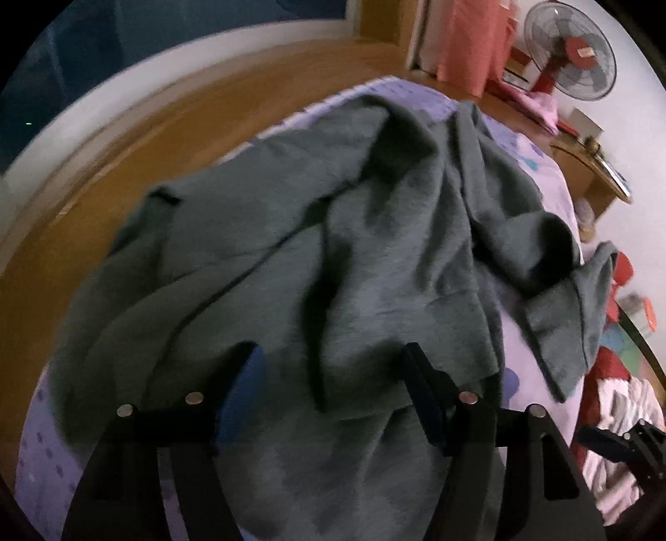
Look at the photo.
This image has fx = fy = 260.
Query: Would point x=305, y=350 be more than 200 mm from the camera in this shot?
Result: No.
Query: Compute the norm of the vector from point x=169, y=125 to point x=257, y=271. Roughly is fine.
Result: Approx. 194 mm.
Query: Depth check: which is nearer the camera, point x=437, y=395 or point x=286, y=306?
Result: Point x=437, y=395.
